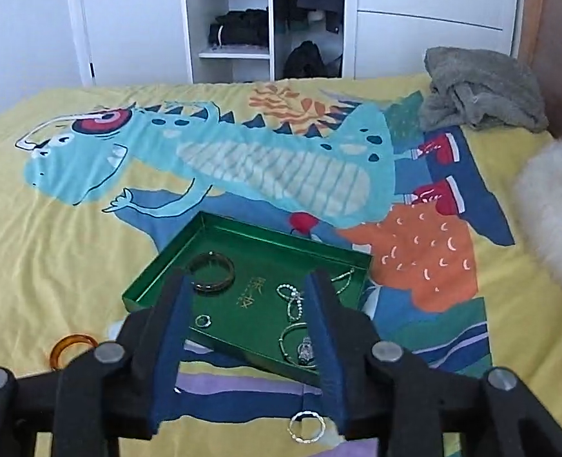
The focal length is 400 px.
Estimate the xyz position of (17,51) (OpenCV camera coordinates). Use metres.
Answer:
(-1.593, -1.022, 1.819)

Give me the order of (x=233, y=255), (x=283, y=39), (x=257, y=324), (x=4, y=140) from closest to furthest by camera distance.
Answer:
(x=257, y=324) < (x=233, y=255) < (x=4, y=140) < (x=283, y=39)

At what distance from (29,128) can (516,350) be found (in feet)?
4.418

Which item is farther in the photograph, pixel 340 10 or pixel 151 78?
pixel 151 78

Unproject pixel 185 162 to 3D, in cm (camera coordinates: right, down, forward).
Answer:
(-21.1, -14.4, 85.1)

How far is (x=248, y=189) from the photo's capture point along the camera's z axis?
29.91 inches

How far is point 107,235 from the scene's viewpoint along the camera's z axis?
656mm

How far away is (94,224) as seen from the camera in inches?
26.59

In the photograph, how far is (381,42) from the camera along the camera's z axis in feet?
4.787

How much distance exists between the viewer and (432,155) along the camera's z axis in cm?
79.2

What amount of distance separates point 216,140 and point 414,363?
0.910 meters

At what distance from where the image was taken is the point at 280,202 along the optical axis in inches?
28.67

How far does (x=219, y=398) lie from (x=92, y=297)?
25.6cm

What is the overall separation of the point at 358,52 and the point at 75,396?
166.8 centimetres

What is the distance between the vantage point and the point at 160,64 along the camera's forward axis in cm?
230.1

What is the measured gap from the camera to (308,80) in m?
1.313

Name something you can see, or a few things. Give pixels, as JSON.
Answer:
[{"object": "dark bangle", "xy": [212, 274]}, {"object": "green jewelry tray", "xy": [164, 267]}, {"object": "amber bangle", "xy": [73, 348]}, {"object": "silver bracelet", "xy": [305, 425]}]

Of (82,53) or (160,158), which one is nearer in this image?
(160,158)
